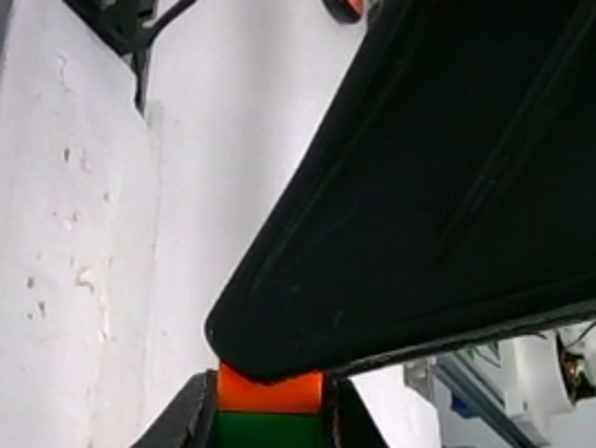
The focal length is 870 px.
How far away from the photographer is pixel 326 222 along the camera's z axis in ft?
0.394

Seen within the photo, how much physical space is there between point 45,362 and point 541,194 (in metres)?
0.312

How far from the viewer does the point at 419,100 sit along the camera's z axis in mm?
118

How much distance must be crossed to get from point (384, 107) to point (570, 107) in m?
0.024

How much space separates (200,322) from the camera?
1.740 feet

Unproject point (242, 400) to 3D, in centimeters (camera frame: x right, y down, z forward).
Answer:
(-0.8, 2.6, 12.7)

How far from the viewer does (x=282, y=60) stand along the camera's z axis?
74.1cm

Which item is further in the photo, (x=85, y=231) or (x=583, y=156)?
(x=85, y=231)

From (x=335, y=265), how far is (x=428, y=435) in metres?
0.741

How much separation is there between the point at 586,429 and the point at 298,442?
40.28 inches

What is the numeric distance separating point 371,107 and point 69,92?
358 mm

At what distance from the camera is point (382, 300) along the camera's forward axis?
116 millimetres

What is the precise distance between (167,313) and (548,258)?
404 millimetres

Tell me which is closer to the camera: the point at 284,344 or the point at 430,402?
the point at 284,344

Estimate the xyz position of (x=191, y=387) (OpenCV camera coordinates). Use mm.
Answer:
(-16, 26, 134)

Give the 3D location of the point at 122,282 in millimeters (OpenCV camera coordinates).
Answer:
(-92, 32, 458)

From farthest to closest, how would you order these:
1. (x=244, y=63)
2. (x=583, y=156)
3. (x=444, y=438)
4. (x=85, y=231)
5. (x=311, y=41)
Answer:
(x=444, y=438) → (x=311, y=41) → (x=244, y=63) → (x=85, y=231) → (x=583, y=156)

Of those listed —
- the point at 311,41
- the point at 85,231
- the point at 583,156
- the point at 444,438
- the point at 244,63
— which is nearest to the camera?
the point at 583,156

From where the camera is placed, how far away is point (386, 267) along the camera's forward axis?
117 millimetres

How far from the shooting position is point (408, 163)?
117 millimetres

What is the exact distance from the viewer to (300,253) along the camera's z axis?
12.0 cm

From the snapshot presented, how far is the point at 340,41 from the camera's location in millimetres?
882
